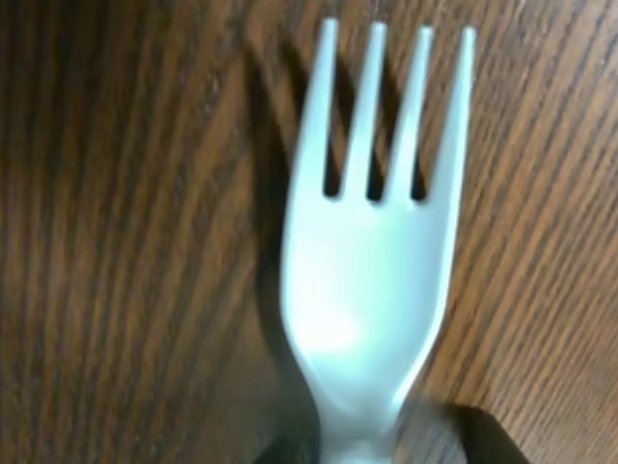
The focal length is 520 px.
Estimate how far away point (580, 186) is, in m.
0.08
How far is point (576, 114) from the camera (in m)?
0.07
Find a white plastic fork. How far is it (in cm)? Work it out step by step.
Location: (368, 249)
Edges: (281, 270), (446, 292)
Apparent span = √((446 - 281)² + (292 - 270)²) = 166 px
True span ≈ 2.5 cm
Distance from the camera = focal length · true span / apparent span = 520 · 2.5 / 166 = 7.8 cm
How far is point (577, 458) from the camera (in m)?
0.10
